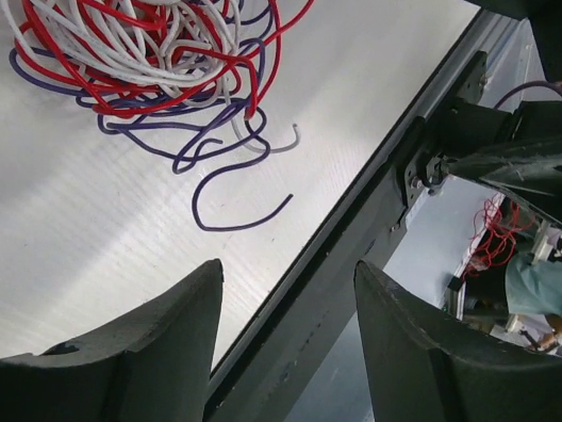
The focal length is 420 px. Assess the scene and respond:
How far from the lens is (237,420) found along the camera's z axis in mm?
352

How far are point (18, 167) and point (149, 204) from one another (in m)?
0.061

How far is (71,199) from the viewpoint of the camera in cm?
17.2

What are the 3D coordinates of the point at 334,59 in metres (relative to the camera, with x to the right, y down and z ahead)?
(0.036, -0.100, 0.277)

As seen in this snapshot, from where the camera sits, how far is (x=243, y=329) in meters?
0.319

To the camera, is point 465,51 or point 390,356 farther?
point 465,51

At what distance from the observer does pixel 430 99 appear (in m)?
0.423

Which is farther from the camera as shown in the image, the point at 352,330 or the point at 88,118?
the point at 352,330

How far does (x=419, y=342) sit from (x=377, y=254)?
39.0 centimetres

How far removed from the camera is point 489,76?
1.753ft

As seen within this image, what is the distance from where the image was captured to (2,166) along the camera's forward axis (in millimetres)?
148

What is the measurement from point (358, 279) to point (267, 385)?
0.267m

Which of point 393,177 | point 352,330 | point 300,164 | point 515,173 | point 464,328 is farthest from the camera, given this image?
point 352,330

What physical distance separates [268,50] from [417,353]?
19.2cm

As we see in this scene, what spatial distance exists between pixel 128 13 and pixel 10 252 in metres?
0.102

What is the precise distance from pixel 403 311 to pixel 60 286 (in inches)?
6.00

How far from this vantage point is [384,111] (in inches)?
14.13

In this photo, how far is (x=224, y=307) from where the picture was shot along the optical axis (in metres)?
0.283

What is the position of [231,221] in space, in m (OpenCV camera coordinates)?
(-0.030, 0.006, 0.256)

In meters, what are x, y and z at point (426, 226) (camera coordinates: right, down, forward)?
(0.203, 0.022, 0.576)

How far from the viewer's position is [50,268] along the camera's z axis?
0.578 feet

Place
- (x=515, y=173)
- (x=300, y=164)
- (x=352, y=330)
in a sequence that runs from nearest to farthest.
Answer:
(x=515, y=173), (x=300, y=164), (x=352, y=330)

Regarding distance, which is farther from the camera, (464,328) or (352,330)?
(352,330)
